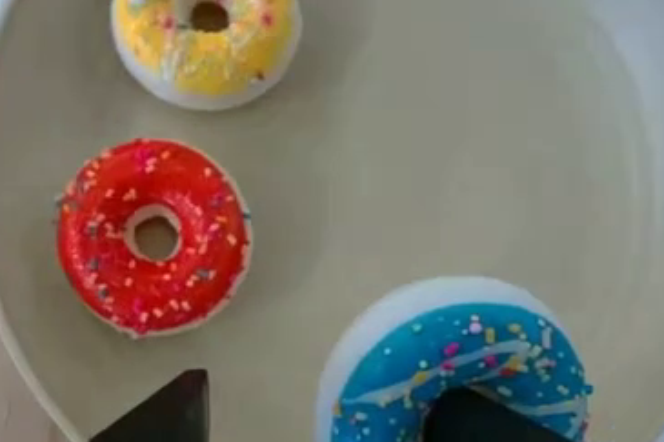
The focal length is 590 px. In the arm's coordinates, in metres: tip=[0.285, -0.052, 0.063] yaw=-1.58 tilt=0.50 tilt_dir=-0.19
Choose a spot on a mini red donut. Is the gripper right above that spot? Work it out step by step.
Mini red donut: at (153, 237)
Going straight down, the gripper lands at: (325, 400)
Offset right in the picture ≈ -0.036 m
Offset up in the picture ≈ 0.041 m
Picture right, in the arm's axes = (cos(yaw), sin(yaw)) = (cos(-1.58), sin(-1.58)) = (-0.009, -1.000)
Picture up, in the arm's axes = (-sin(yaw), cos(yaw)) = (1.000, -0.009)
Move = offset right × picture right + offset up × picture up = -0.036 × (-0.009, -1.000) + 0.041 × (1.000, -0.009) = (0.041, 0.036) m
New position = tip + move = (0.285, -0.052) + (0.041, 0.036) = (0.326, -0.016) m
Length of the move = √(0.041² + 0.036²) = 0.055 m
Lined up (within 0.02 m)? 0.055 ≥ 0.02, so no
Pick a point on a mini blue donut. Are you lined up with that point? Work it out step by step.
Mini blue donut: at (399, 361)
Going straight down, the gripper lands at: (325, 400)
Offset right in the picture ≈ 0.008 m
Offset up in the picture ≈ 0.006 m
Picture right, in the arm's axes = (cos(yaw), sin(yaw)) = (cos(-1.58), sin(-1.58)) = (-0.009, -1.000)
Picture up, in the arm's axes = (-sin(yaw), cos(yaw)) = (1.000, -0.009)
Move = offset right × picture right + offset up × picture up = 0.008 × (-0.009, -1.000) + 0.006 × (1.000, -0.009) = (0.006, -0.008) m
New position = tip + move = (0.285, -0.052) + (0.006, -0.008) = (0.291, -0.060) m
Length of the move = √(0.006² + (-0.008)²) = 0.010 m
Lined up (within 0.02 m)? 0.010 < 0.02, so yes
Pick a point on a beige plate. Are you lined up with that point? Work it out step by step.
Beige plate: at (557, 146)
Going straight down, the gripper lands at: (325, 400)
Offset right in the picture ≈ 0.080 m
Offset up in the picture ≈ 0.073 m
Picture right, in the arm's axes = (cos(yaw), sin(yaw)) = (cos(-1.58), sin(-1.58)) = (-0.009, -1.000)
Picture up, in the arm's axes = (-sin(yaw), cos(yaw)) = (1.000, -0.009)
Move = offset right × picture right + offset up × picture up = 0.080 × (-0.009, -1.000) + 0.073 × (1.000, -0.009) = (0.072, -0.081) m
New position = tip + move = (0.285, -0.052) + (0.072, -0.081) = (0.357, -0.133) m
Length of the move = √(0.072² + (-0.081)²) = 0.108 m
Lined up (within 0.02 m)? 0.108 ≥ 0.02, so no
